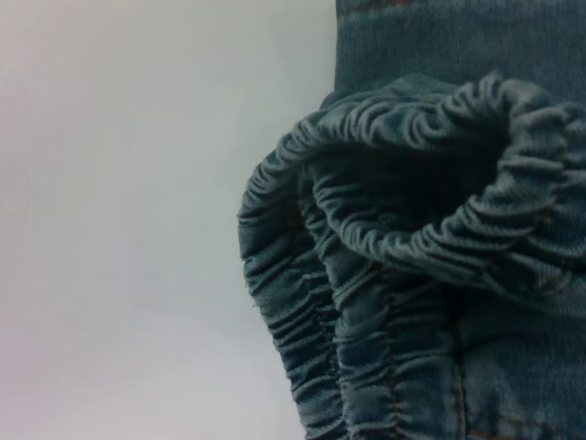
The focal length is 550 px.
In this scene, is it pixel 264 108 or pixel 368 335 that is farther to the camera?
pixel 264 108

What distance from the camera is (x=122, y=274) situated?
0.679 ft

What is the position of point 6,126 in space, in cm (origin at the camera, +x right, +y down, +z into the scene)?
(-11.0, -3.5, 21.1)

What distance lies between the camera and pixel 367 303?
17.3cm

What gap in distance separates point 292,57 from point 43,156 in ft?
0.341

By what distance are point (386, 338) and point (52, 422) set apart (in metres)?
0.121

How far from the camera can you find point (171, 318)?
0.678 ft

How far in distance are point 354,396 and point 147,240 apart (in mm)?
95

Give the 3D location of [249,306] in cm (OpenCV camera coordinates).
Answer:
(-1.9, 3.2, 21.0)

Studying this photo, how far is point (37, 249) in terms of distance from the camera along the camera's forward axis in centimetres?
20.5

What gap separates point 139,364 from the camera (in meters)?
0.203

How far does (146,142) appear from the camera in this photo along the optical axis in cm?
21.5

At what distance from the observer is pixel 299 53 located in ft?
0.745

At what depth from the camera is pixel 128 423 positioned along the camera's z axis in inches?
7.86

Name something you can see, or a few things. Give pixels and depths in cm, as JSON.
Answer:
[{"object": "waist", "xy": [385, 275], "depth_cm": 17.0}]

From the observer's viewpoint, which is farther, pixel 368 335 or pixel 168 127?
pixel 168 127

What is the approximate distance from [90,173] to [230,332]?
8.0 centimetres
